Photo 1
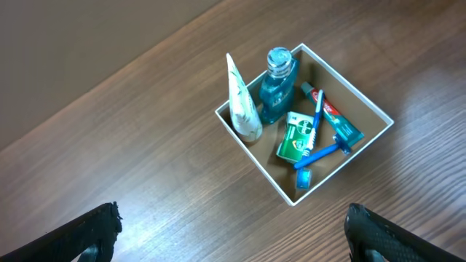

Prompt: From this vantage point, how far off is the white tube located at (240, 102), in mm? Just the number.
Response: 285

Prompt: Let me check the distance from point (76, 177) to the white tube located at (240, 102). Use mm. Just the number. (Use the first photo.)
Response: 445

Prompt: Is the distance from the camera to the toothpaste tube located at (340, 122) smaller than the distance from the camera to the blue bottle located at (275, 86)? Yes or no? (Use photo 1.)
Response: No

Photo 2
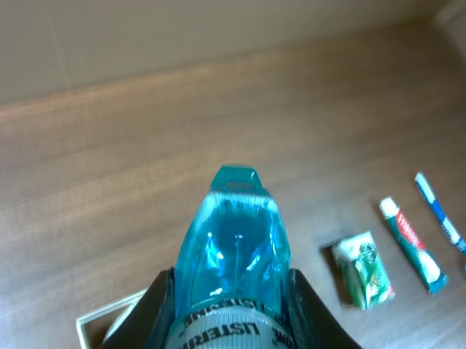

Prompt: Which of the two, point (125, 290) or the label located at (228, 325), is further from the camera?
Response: point (125, 290)

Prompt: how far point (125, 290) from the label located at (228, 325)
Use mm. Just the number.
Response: 327

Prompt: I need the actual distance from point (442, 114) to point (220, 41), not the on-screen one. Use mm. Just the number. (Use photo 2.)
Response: 440

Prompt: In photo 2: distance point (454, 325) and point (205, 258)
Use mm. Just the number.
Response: 511

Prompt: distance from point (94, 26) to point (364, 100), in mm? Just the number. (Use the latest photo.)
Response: 439

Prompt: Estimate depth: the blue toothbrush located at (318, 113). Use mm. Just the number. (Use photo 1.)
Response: 424

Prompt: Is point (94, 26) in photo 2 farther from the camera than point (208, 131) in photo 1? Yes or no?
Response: No

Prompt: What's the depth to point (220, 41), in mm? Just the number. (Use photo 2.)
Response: 475

